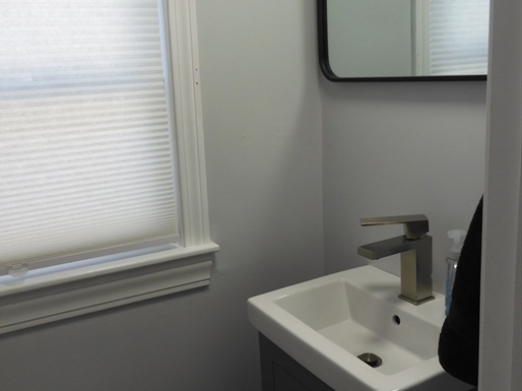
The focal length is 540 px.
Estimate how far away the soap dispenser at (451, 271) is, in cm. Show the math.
Edge pixels: (452, 229), (447, 314)
Physical size ≈ 15.0 cm
Size in the image = sqrt((452 - 447)^2 + (314 - 229)^2) = 85 px
Distance = focal length * physical size / size in the image = 540 * 15.0 / 85 = 95.3 cm
